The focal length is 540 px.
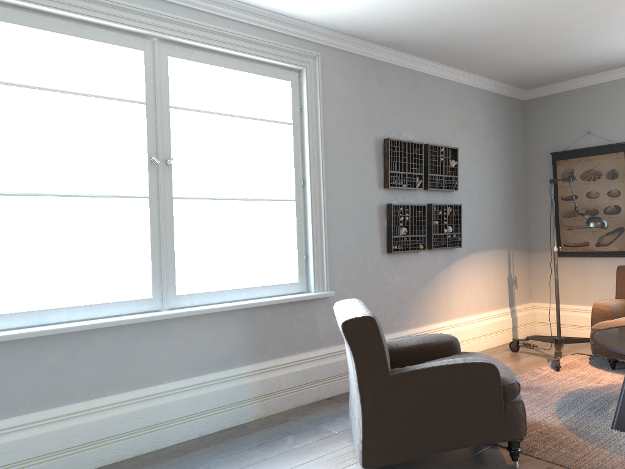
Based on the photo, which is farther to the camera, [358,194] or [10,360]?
[358,194]

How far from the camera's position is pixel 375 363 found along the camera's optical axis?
8.62 feet

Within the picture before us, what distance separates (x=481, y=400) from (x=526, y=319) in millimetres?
3678

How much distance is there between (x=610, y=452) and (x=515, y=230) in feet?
11.2

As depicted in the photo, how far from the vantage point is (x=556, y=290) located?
4.86 metres

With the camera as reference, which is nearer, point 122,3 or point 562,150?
point 122,3

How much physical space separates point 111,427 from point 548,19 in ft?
13.2

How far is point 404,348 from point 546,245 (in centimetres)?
346

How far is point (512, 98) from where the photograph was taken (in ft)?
19.7

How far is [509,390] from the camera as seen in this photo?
8.70ft

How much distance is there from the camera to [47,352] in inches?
110

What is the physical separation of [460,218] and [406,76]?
1420 millimetres

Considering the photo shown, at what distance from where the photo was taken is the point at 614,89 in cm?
544

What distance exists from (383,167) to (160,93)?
6.56 ft

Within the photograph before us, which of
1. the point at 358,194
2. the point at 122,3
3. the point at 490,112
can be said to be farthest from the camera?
the point at 490,112

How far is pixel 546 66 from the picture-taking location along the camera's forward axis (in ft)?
17.1

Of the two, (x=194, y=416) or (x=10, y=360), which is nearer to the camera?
(x=10, y=360)

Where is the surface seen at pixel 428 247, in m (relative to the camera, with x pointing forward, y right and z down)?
(4.89, 1.05, 0.12)

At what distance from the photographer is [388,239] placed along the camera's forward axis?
4.53 meters

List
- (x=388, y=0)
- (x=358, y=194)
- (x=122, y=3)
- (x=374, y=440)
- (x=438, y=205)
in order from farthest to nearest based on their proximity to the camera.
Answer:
1. (x=438, y=205)
2. (x=358, y=194)
3. (x=388, y=0)
4. (x=122, y=3)
5. (x=374, y=440)

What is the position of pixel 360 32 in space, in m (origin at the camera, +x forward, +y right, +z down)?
(4.14, 0.37, -1.55)

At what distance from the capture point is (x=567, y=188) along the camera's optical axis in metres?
5.78

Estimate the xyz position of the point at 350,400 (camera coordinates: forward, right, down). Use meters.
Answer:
(3.22, 0.23, 0.98)
